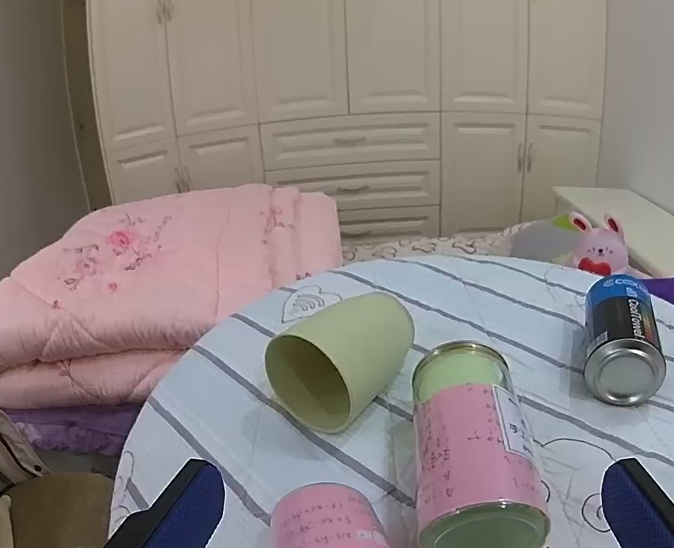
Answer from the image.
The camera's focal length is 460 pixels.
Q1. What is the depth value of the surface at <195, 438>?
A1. 31.4 centimeters

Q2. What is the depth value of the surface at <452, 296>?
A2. 46.5 centimeters

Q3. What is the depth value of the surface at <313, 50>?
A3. 181.2 centimeters

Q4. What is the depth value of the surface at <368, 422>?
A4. 31.6 centimeters

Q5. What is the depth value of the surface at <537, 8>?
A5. 166.6 centimeters

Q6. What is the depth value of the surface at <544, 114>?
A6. 187.6 centimeters

